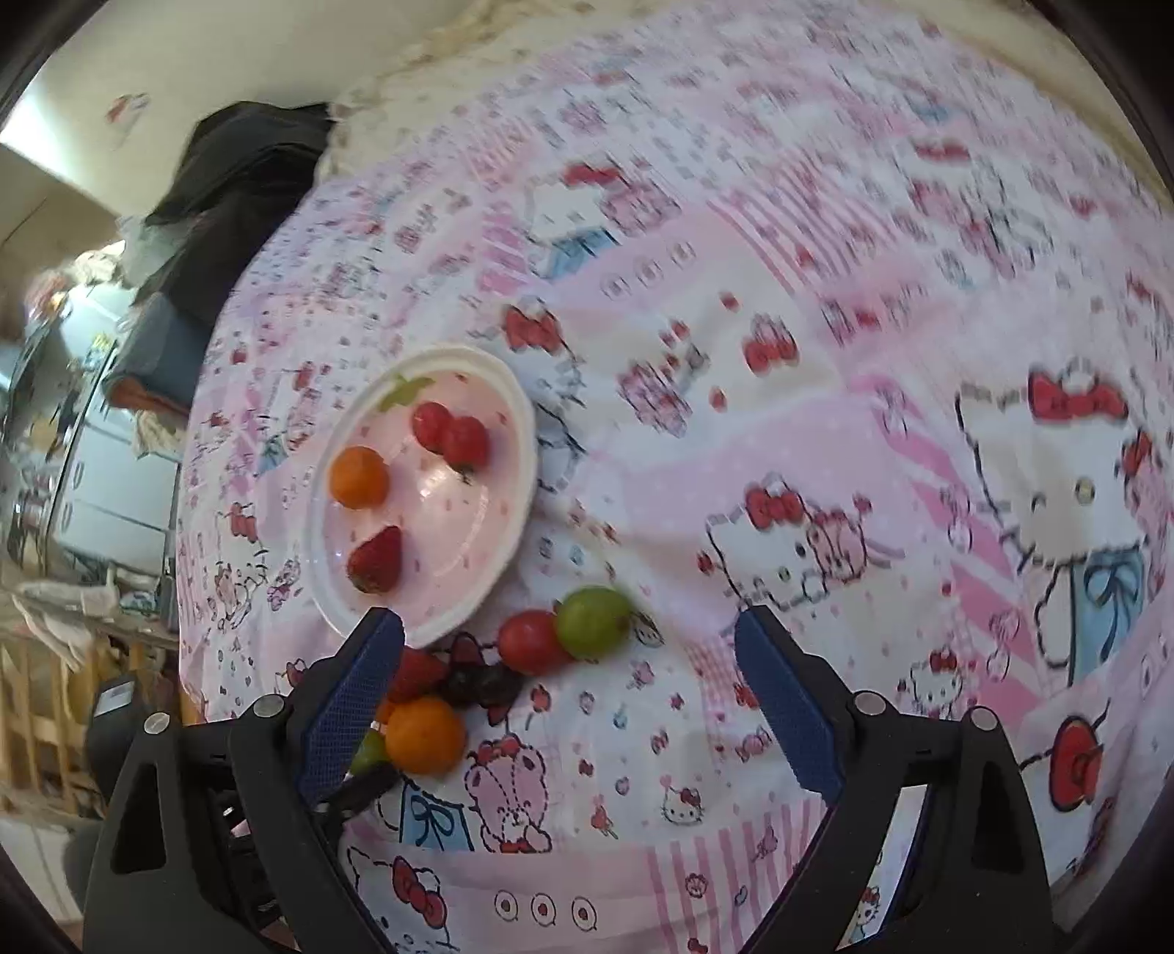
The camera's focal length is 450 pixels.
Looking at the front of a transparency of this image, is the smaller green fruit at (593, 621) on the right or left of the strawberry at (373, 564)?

right

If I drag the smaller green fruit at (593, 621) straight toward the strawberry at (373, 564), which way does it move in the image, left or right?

left

